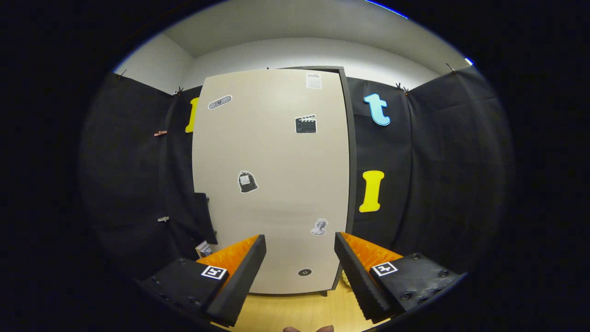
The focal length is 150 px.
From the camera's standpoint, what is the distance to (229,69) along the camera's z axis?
909mm

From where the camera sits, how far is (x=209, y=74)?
0.915m

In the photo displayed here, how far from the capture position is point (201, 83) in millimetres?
919

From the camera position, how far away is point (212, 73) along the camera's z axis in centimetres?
91.4
